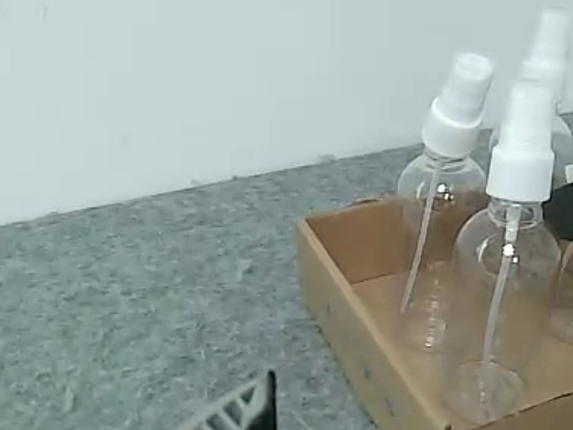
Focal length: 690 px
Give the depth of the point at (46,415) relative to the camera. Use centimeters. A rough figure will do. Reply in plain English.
The camera is separated from the point at (46,415) by 36 centimeters.
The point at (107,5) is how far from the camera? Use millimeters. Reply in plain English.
The point at (107,5) lies at roughly 444 millimeters from the camera.
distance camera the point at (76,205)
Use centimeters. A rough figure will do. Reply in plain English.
The camera is separated from the point at (76,205) by 51 centimeters.
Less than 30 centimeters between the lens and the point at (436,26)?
no
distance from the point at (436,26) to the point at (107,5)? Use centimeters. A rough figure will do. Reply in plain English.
Between the point at (436,26) and the point at (107,5), the distance is 22 centimeters.
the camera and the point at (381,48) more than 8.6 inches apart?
yes
